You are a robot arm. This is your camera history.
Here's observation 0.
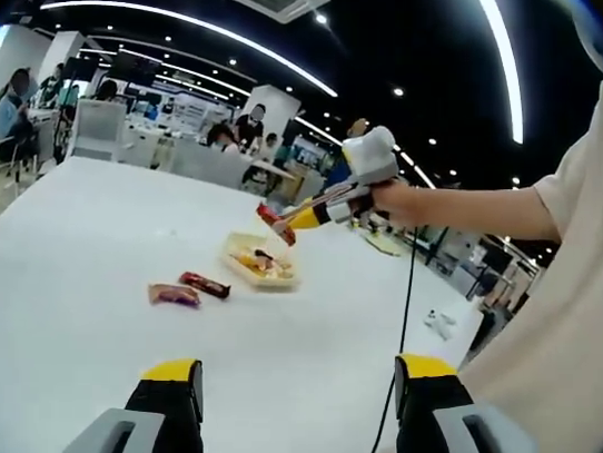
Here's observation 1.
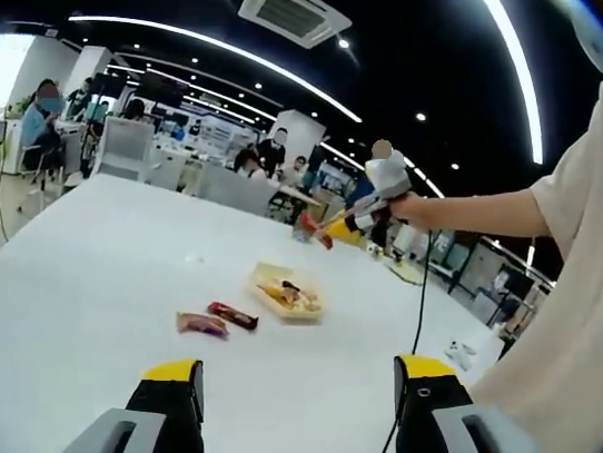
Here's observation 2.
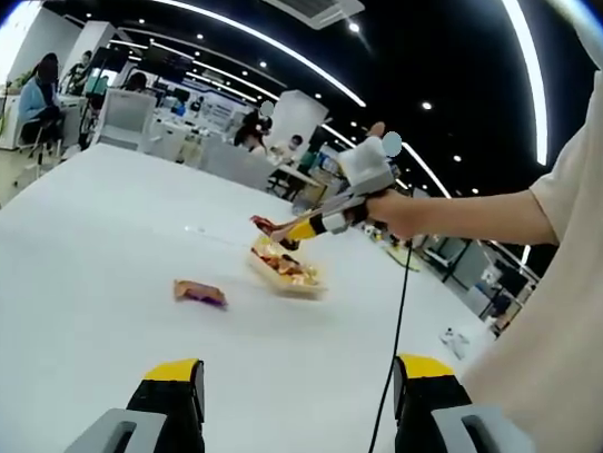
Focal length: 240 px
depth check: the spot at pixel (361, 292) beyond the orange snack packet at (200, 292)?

yes

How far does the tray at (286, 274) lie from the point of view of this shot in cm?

about 50.9cm

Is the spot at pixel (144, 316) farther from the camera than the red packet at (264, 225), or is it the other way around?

the red packet at (264, 225)

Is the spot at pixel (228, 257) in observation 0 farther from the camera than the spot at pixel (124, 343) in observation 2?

yes

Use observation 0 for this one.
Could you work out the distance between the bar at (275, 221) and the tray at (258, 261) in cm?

about 20.1cm

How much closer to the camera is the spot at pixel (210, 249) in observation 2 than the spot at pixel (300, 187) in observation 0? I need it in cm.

434.3cm

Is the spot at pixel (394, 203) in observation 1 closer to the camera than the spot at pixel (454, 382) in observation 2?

no

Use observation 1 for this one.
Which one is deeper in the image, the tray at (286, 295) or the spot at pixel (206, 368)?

the tray at (286, 295)

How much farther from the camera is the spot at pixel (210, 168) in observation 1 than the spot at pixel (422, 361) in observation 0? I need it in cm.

108.2cm

